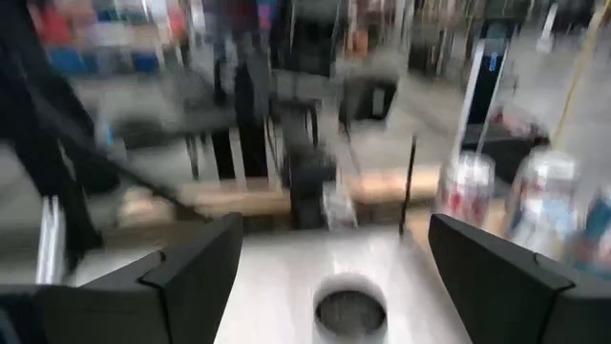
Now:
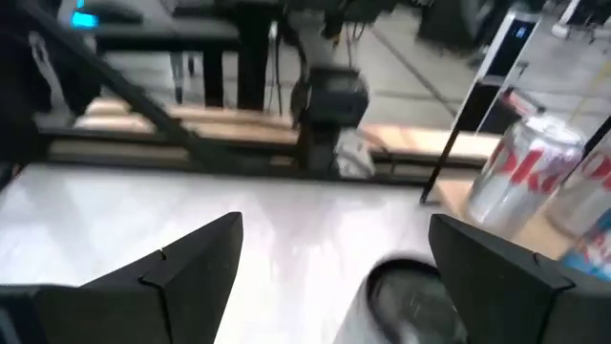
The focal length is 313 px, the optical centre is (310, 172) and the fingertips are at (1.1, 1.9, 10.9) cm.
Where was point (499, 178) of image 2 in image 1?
[442, 211]
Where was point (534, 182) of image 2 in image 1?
[466, 209]
